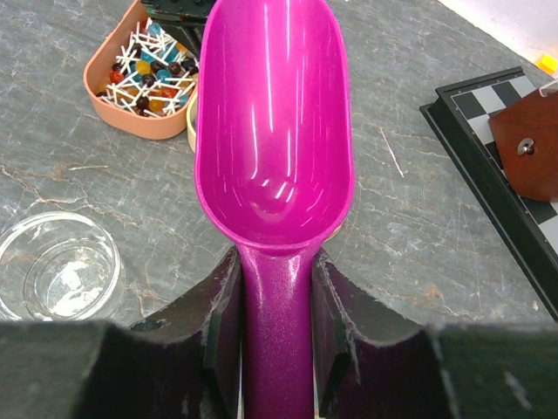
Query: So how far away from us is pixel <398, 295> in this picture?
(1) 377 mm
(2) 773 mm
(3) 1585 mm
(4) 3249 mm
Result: 1
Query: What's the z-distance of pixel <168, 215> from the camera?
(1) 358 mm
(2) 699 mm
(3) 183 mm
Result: 1
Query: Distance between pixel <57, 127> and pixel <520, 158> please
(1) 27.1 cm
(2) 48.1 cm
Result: 2
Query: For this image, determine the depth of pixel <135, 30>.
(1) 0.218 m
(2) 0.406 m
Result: 2
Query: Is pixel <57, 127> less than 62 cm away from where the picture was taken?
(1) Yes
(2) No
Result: 1
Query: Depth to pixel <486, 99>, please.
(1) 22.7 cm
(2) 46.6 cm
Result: 2
